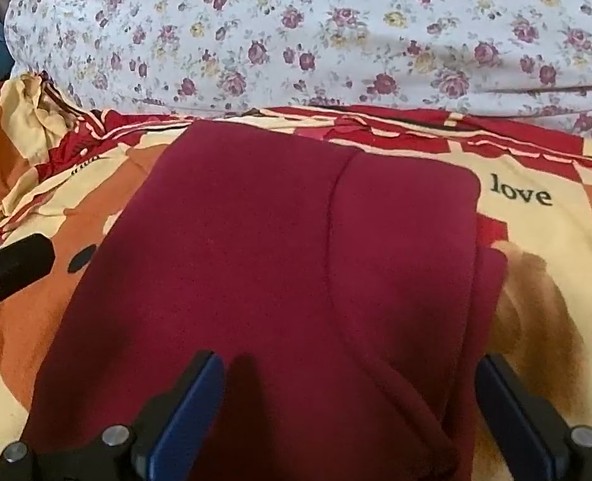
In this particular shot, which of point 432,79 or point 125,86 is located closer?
point 432,79

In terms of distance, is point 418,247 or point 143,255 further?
point 143,255

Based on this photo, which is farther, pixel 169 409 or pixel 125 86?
pixel 125 86

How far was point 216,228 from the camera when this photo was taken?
181 millimetres

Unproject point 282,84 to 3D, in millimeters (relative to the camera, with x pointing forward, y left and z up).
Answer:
(432, 19, 185)

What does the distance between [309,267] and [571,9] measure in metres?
0.407

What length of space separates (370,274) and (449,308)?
3.4 centimetres

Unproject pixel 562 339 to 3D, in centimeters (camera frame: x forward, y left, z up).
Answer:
(16.3, -13.9, -5.2)

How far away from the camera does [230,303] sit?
0.496ft

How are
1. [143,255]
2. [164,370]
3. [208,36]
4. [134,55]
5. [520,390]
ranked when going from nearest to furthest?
1. [520,390]
2. [164,370]
3. [143,255]
4. [208,36]
5. [134,55]

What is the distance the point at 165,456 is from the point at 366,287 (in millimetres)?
97

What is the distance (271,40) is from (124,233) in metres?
0.330

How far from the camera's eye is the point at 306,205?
0.185 metres

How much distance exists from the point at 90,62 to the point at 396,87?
0.509 meters

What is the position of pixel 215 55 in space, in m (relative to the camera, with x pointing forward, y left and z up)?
(0.450, 0.109, 0.237)

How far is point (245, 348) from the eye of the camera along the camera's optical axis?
0.135 m

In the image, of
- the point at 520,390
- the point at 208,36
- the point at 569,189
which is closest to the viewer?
the point at 520,390

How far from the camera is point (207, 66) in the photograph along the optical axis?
45.9cm

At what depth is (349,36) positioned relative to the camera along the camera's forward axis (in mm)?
376

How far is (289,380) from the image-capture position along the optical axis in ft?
0.400

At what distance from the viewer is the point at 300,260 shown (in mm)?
162

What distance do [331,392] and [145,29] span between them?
0.583 m

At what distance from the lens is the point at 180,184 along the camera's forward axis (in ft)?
0.684
